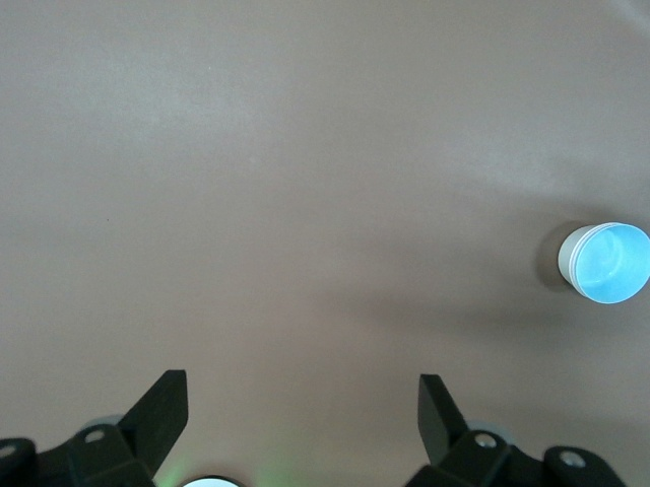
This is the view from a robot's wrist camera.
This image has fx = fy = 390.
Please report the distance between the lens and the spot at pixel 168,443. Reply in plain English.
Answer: I'd estimate 13.6 centimeters.
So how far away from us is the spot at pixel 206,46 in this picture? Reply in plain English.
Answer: It's 52.6 centimeters away.
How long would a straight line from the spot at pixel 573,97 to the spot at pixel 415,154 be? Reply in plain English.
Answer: It's about 24.7 centimeters.
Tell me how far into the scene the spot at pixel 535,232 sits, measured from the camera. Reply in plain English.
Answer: Close to 60.8 centimeters.
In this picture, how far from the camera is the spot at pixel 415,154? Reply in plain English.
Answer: Somewhere near 57.2 centimeters.
